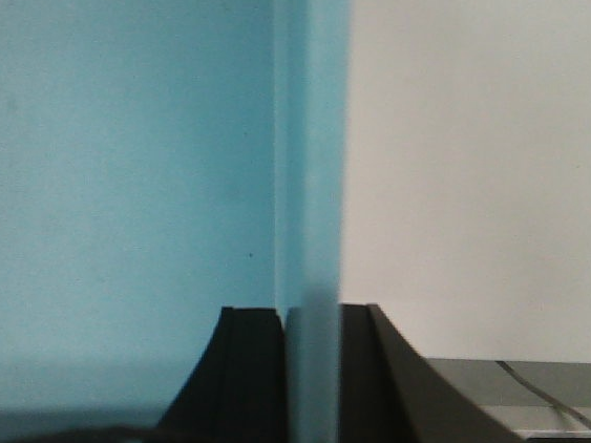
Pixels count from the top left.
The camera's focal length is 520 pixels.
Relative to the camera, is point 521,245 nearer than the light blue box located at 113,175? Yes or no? No
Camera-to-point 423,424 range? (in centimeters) 6.9 cm
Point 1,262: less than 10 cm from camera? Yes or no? No
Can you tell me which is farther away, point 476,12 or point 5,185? Point 476,12
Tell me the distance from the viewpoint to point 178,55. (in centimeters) 20.4 cm
